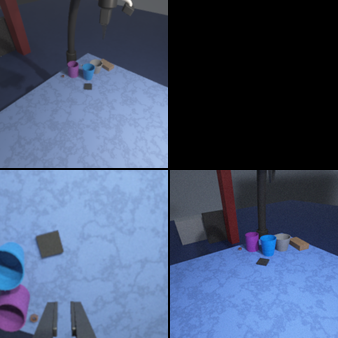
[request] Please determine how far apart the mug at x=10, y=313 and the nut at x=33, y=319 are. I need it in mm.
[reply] 68 mm
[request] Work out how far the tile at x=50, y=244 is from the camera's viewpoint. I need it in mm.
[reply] 470 mm
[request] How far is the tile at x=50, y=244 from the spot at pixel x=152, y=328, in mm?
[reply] 387 mm
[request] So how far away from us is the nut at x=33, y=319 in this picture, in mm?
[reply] 534 mm
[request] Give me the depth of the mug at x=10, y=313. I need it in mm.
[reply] 493 mm
